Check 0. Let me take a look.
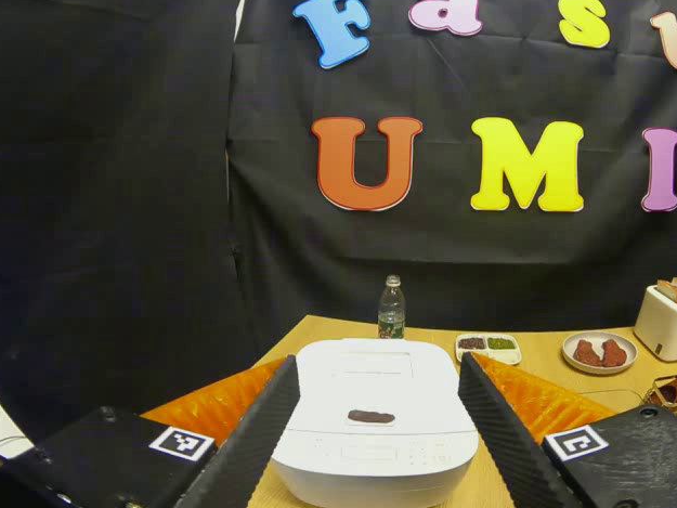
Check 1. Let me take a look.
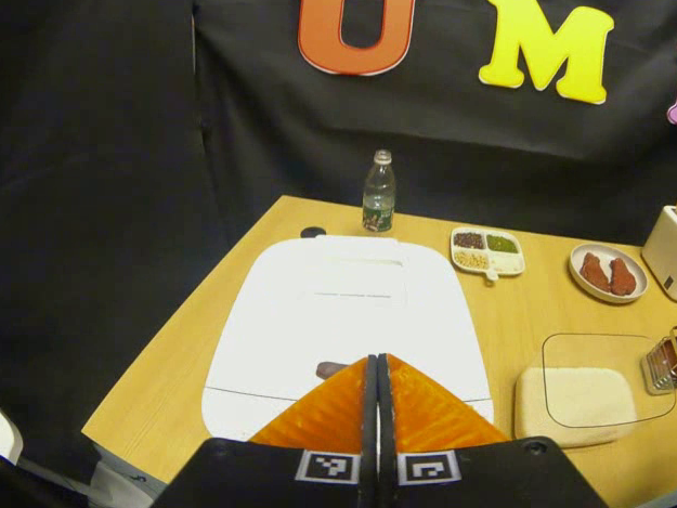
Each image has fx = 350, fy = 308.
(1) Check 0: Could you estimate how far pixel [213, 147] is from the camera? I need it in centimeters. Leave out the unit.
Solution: 92.3
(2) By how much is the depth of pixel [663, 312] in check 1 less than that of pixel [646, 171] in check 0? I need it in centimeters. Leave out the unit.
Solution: 21.1
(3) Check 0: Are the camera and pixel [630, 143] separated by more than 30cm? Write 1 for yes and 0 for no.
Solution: 1
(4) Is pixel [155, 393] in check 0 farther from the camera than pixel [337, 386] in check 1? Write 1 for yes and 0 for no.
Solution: 1
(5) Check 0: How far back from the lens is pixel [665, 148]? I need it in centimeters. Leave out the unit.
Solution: 60.7
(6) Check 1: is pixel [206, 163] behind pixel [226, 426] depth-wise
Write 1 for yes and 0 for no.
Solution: 1
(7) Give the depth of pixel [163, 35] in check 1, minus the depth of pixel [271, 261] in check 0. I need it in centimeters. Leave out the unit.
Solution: -46.0
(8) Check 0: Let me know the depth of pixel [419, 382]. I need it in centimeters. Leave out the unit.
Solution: 37.7
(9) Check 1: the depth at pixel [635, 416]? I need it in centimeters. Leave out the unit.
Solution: 27.8
